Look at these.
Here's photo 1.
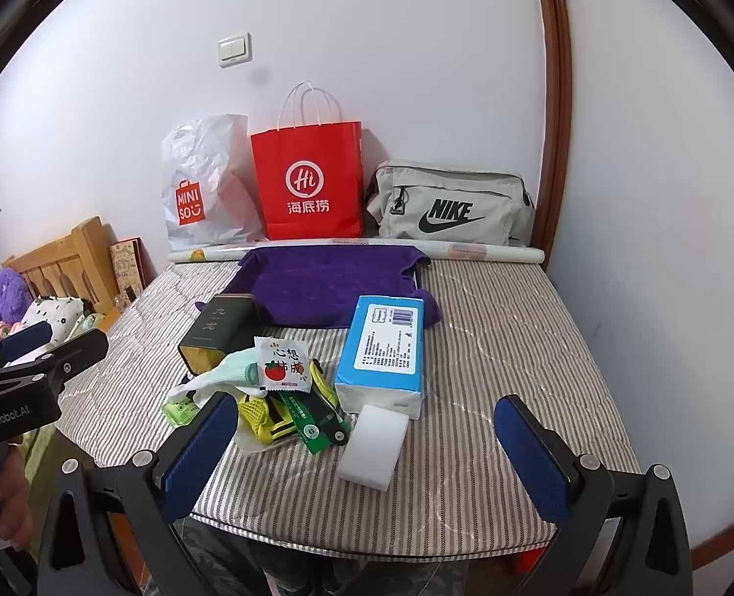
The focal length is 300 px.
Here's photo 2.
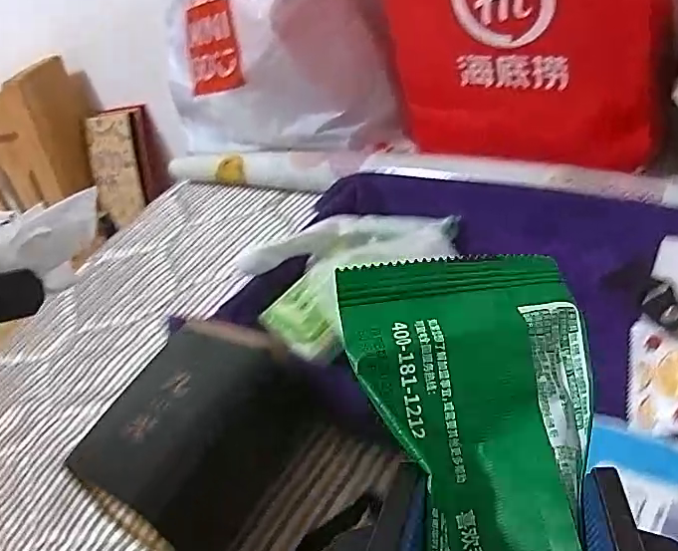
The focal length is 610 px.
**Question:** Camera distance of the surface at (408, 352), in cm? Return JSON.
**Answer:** {"result_cm": 12.6}

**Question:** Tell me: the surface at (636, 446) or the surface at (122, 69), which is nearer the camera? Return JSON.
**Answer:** {"result": "surface at (636, 446)"}

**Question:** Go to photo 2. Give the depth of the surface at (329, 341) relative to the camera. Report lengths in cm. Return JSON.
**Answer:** {"result_cm": 35.6}

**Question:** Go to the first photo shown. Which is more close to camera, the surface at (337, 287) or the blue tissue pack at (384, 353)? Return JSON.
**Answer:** {"result": "blue tissue pack at (384, 353)"}

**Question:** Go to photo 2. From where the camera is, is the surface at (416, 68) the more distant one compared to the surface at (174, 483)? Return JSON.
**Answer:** {"result": true}

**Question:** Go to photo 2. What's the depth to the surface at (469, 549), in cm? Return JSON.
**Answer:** {"result_cm": 10.1}

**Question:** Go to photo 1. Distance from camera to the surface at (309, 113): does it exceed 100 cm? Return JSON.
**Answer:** {"result": false}

